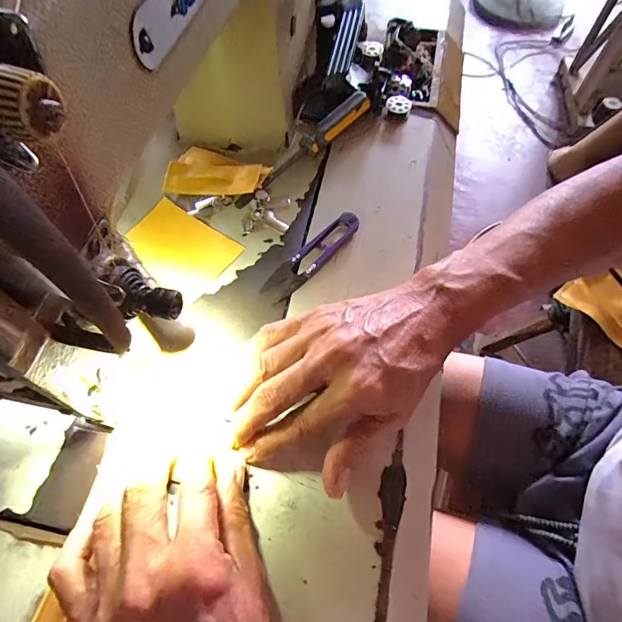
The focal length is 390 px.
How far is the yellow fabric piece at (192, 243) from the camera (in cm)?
31.9
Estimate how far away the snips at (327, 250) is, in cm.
31.7
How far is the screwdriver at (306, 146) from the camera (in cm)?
36.3
